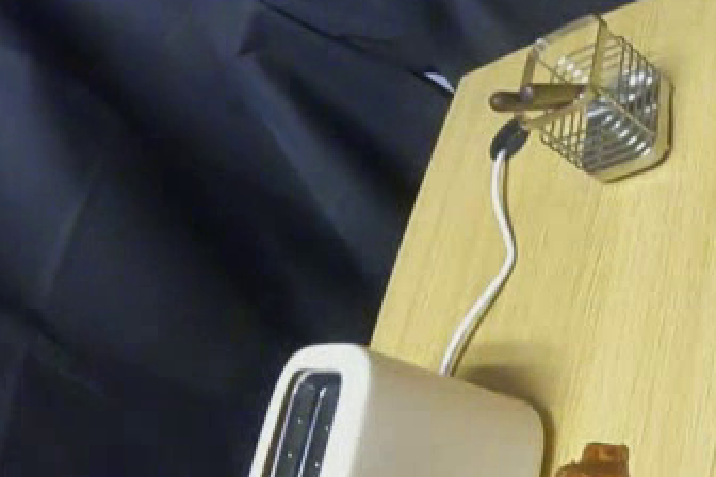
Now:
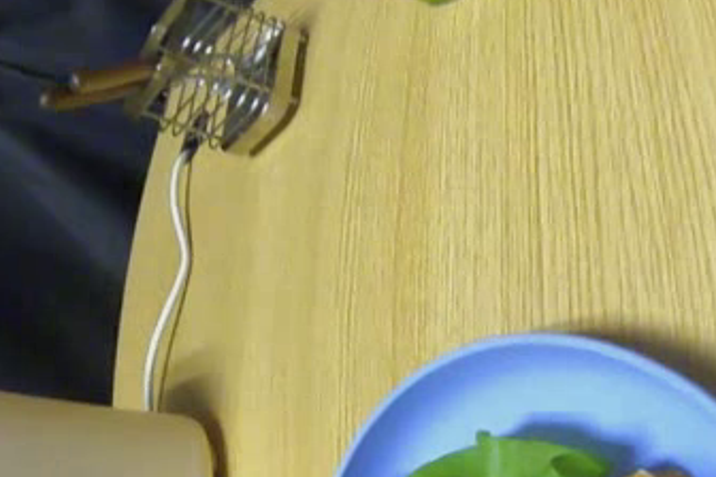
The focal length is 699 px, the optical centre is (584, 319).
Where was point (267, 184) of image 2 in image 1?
[631, 214]
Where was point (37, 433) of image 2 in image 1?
[413, 393]
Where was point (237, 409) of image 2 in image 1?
[577, 404]
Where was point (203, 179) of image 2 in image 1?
[524, 182]
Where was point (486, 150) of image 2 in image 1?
out of view
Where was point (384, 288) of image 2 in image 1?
out of view
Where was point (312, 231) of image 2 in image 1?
[696, 272]
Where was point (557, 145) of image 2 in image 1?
out of view
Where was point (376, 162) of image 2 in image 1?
out of view
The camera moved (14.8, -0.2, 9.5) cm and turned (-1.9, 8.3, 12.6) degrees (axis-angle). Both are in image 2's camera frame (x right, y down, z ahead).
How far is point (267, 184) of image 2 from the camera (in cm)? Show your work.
Match in image 1: (631, 214)
Lens distortion: too large to triangulate
Depth: about 41.9 cm
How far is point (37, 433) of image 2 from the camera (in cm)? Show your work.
Match in image 1: (413, 393)
Lens distortion: too large to triangulate
Depth: about 27.9 cm
